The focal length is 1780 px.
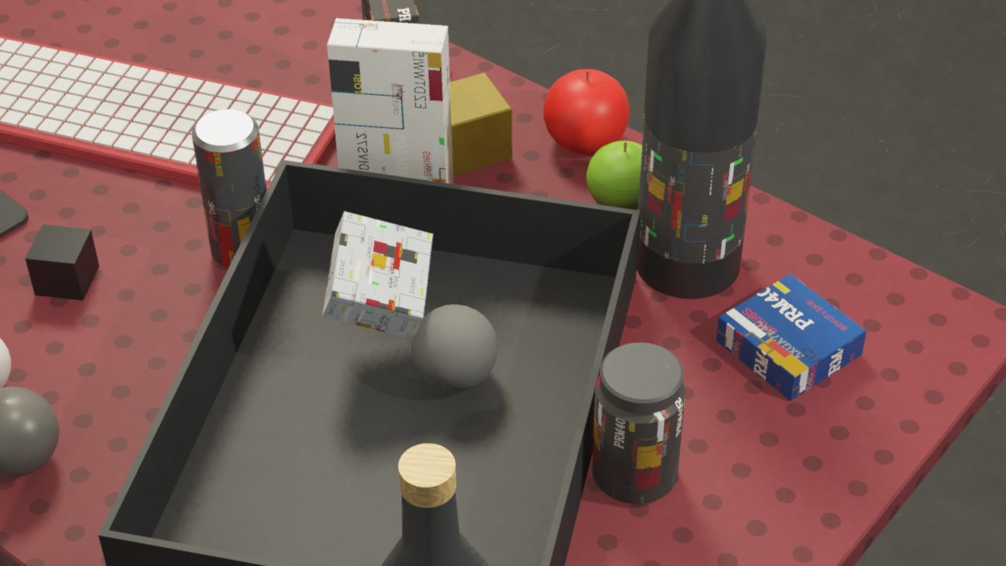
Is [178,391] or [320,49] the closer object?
[178,391]

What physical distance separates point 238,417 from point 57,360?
0.164 meters

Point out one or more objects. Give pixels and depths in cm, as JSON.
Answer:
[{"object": "box", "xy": [378, 275], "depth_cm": 134.6}, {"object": "can", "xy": [229, 178], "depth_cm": 140.9}]

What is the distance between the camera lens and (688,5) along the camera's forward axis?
4.223ft

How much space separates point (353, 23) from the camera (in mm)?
1434

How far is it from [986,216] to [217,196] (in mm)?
1352

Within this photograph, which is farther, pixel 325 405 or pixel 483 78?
pixel 483 78

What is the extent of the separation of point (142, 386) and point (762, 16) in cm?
163.3

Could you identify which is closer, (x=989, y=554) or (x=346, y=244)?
(x=346, y=244)

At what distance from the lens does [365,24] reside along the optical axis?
1.432 metres

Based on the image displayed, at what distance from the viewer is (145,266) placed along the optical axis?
1.487m

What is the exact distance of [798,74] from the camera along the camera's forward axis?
2.674 metres

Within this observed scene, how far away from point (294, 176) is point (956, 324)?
55.4 centimetres

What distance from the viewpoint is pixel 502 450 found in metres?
1.335

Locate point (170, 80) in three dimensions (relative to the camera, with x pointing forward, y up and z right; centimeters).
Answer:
(164.3, 18.7, -30.8)

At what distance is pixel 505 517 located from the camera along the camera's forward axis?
128.8 cm

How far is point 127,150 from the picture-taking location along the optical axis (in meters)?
1.573

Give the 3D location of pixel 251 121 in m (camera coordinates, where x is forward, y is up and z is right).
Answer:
(1.412, 0.128, -0.200)
